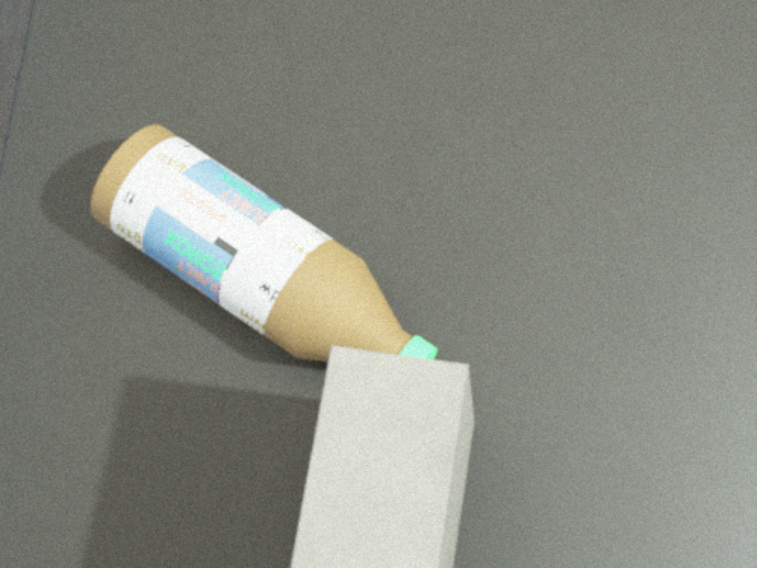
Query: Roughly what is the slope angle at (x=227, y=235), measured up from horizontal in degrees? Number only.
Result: 4
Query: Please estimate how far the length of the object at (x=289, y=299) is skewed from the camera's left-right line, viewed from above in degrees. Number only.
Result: 35
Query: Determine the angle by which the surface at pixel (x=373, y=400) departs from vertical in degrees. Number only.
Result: 90
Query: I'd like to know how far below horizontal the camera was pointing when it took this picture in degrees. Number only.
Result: 74
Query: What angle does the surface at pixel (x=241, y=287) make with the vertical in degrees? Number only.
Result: 50
